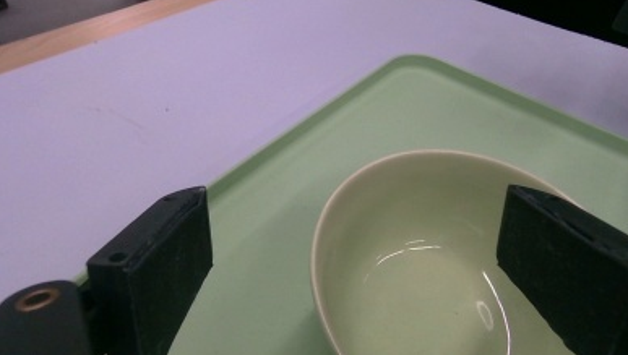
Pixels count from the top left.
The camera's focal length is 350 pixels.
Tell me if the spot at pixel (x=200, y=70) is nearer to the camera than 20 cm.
no
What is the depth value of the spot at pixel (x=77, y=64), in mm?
About 309 mm from the camera.
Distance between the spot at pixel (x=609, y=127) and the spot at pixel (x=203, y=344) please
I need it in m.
approx 0.347 m
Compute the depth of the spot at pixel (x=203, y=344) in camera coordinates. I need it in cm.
Its depth is about 16.3 cm.
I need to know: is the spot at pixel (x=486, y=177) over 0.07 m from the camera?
yes
